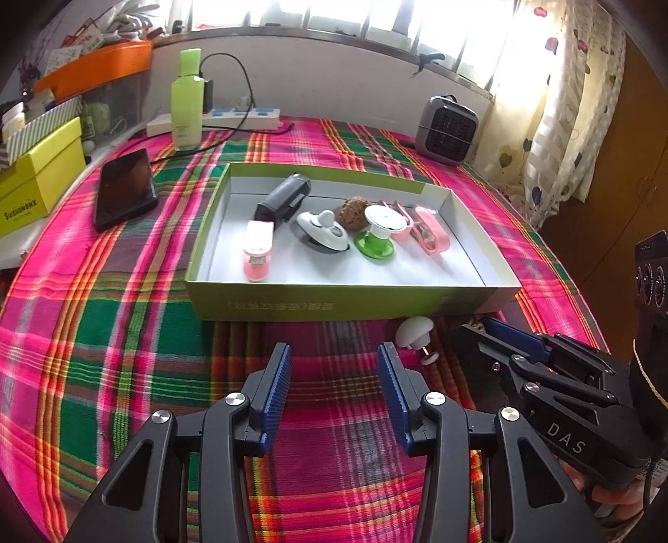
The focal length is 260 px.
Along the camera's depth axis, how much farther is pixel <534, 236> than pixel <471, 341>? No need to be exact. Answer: 8 in.
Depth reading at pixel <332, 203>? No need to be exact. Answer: It's roughly 10 in from the lens.
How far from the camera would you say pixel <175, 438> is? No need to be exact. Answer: That's 2 in.
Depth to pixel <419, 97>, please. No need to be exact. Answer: 21 in.
